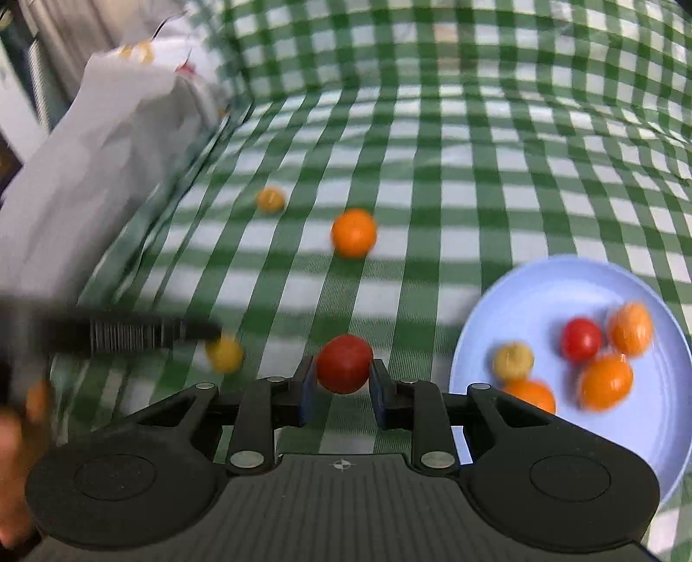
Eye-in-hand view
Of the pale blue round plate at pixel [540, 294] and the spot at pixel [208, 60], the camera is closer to the pale blue round plate at pixel [540, 294].
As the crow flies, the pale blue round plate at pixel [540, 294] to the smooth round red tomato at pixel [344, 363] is 6 in.
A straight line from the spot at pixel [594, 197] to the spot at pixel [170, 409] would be 14 in long.
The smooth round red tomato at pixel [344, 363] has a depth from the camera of 5 in.
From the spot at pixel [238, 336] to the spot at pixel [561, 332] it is 9 in.
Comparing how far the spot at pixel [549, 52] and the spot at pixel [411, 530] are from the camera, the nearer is the spot at pixel [411, 530].
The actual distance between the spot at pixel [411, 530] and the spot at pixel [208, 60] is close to 22 in.
